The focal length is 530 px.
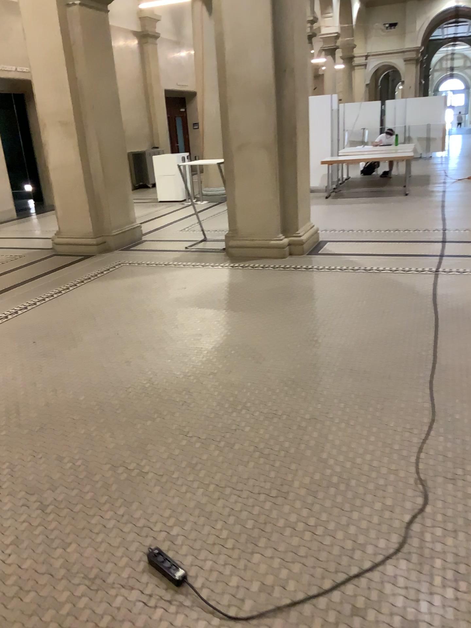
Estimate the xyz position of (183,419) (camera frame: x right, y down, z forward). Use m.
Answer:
(-0.28, 0.61, 2.87)

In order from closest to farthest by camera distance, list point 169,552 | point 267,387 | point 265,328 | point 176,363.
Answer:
point 169,552 → point 267,387 → point 176,363 → point 265,328

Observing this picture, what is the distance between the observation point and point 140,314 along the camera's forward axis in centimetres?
456

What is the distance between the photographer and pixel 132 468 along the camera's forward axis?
8.15ft

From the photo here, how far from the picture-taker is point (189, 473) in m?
2.42

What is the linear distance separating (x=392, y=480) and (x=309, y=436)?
484 millimetres

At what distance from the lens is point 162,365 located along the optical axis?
3.54m

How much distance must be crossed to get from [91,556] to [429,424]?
1.70 m

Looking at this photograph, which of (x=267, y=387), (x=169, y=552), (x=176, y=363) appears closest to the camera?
(x=169, y=552)

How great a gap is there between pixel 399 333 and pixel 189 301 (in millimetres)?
1916

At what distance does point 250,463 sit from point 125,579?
2.55 feet

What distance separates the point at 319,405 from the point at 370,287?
6.97 feet

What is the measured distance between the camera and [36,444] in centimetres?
274

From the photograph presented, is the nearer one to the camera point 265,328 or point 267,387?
point 267,387

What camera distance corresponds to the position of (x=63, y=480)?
2.43m

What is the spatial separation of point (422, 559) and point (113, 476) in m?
1.36

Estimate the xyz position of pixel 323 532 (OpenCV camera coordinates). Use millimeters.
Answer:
(343, 864, 2014)

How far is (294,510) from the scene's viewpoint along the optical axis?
7.02 ft

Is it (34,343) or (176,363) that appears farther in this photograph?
(34,343)

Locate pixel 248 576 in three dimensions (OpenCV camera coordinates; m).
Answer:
(0.05, 0.95, 1.85)

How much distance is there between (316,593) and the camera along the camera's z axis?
5.76 ft

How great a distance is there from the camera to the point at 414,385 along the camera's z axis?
9.97 feet
